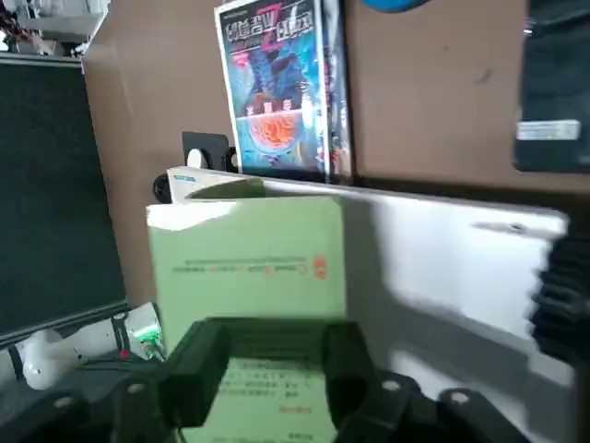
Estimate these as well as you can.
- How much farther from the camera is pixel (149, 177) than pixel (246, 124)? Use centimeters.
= 57.3
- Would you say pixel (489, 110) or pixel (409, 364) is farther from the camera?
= pixel (489, 110)
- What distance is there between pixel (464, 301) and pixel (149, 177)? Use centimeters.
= 99.7
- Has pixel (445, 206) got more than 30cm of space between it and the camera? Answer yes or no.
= No
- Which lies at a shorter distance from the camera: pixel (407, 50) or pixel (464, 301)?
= pixel (464, 301)
